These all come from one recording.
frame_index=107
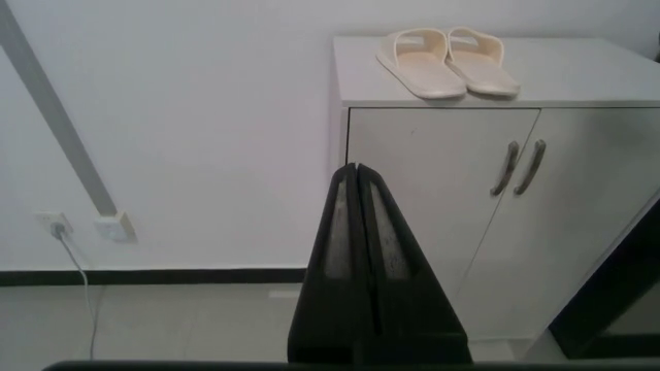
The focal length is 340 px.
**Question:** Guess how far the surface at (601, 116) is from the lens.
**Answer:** About 16 inches.

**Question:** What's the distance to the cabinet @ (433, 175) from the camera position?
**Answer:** About 17 inches.

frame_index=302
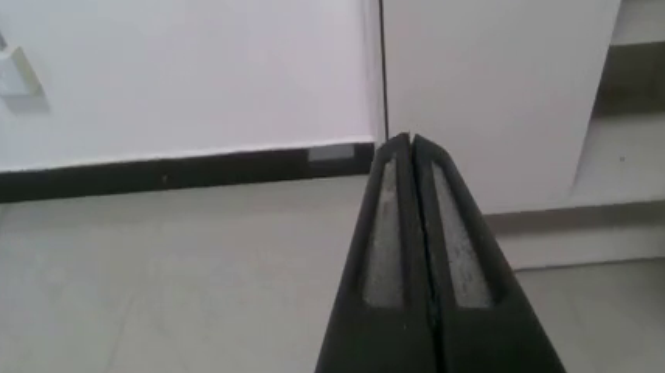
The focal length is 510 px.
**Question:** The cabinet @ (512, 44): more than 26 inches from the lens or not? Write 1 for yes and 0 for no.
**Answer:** 0

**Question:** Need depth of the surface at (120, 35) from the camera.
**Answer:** About 28 inches.

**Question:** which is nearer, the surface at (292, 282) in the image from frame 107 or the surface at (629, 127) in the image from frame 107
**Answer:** The surface at (629, 127) in the image from frame 107.

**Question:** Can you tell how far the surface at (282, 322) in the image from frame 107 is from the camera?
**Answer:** About 35 inches.

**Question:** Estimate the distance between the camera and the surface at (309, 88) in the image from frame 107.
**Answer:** About 24 inches.

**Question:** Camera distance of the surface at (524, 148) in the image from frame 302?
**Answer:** About 22 inches.

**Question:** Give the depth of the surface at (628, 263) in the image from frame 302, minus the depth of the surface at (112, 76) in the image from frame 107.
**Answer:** 4 inches.

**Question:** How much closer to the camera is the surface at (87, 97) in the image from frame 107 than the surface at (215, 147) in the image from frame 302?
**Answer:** 8 inches.

